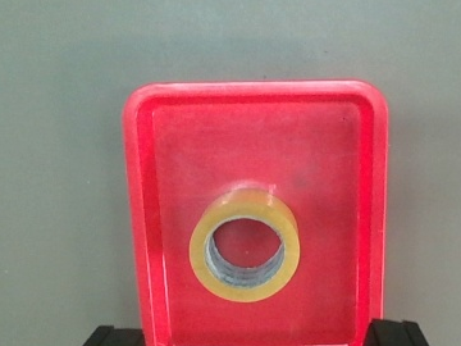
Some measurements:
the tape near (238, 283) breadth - 0.110 m
